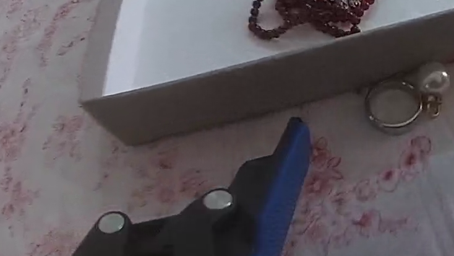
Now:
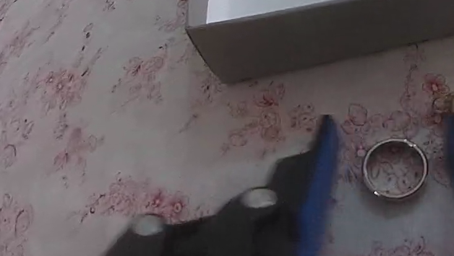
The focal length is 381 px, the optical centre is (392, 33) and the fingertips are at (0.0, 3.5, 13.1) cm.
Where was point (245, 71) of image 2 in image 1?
[142, 136]
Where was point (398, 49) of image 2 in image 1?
[285, 110]
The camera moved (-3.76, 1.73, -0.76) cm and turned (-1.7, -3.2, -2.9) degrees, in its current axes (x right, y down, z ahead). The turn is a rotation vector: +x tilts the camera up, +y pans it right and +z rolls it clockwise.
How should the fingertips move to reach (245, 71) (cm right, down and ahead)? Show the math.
Same point in image 1: (142, 136)
Lens distortion: too large to triangulate
Depth by eye ≈ 13.6 cm
Right of the camera ≈ -5.6 cm
Down from the camera ≈ 1.4 cm
From the fingertips = (right, down, depth) - fingertips = (-5.6, 1.4, 13.6) - (0.0, 3.5, 13.1) = (-5.6, -2.1, 0.5) cm
Is that point where the fingertips would close? no
